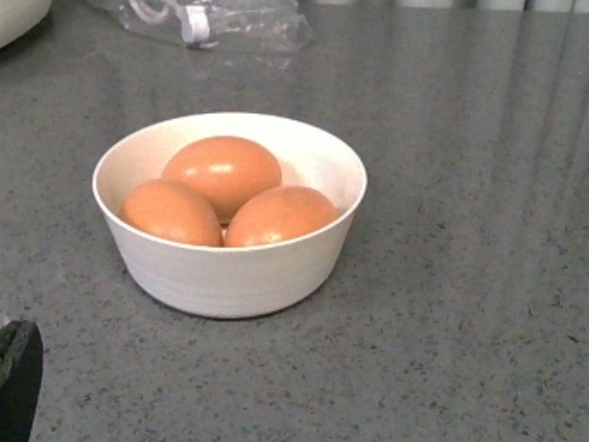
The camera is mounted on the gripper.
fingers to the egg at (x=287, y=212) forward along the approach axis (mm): 162
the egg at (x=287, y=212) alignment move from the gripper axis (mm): right 6; down 77
